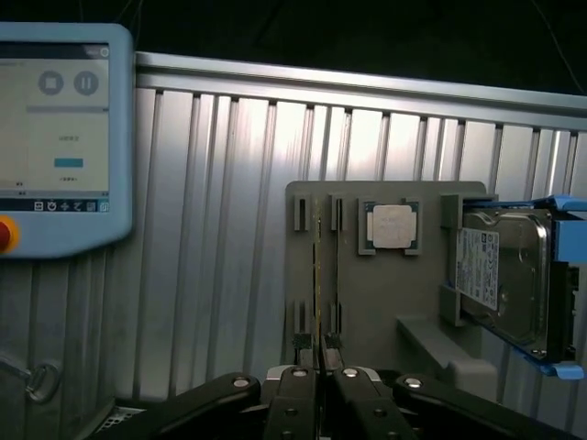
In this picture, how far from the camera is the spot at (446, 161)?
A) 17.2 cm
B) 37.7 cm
B
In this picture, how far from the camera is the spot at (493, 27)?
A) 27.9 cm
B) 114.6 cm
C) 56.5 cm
B
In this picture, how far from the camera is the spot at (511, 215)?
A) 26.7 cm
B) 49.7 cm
A
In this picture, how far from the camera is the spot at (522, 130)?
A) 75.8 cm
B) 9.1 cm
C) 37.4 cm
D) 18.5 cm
C
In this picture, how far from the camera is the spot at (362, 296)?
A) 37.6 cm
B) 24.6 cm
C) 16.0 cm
A
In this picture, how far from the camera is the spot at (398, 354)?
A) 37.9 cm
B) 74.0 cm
A
